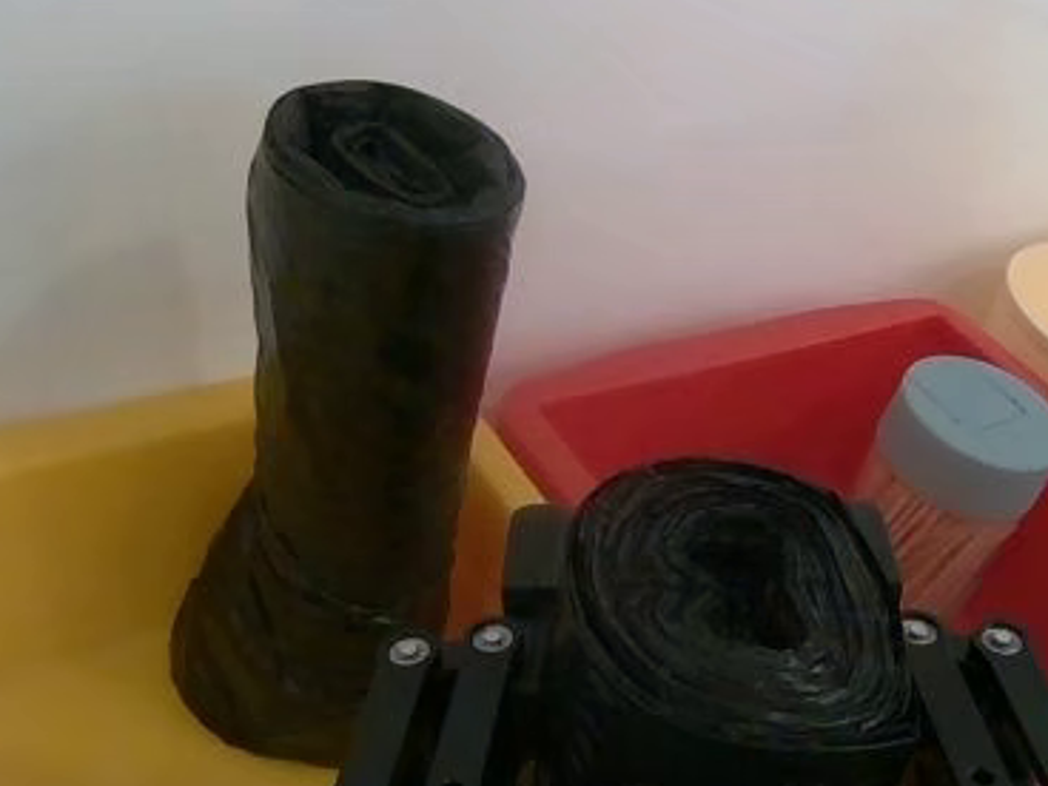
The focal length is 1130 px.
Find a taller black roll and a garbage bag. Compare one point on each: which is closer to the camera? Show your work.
Taller black roll: pixel (365, 414), depth ≈ 21.3 cm
Garbage bag: pixel (721, 570), depth ≈ 15.4 cm
Comparison: 15.4 < 21.3
Closer to the camera: garbage bag
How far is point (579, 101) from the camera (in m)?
0.28
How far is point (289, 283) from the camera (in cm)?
20.1
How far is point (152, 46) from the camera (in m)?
0.21
